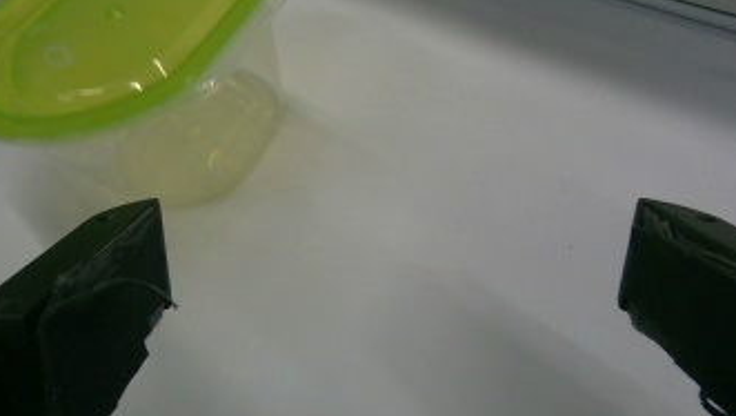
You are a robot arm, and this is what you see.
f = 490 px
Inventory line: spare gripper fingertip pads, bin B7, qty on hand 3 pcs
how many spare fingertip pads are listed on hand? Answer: 3 pcs
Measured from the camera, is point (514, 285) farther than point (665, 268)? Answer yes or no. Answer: yes
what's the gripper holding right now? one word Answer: Nothing
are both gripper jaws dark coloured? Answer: Yes, both are dark
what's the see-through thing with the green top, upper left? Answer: A plastic food container
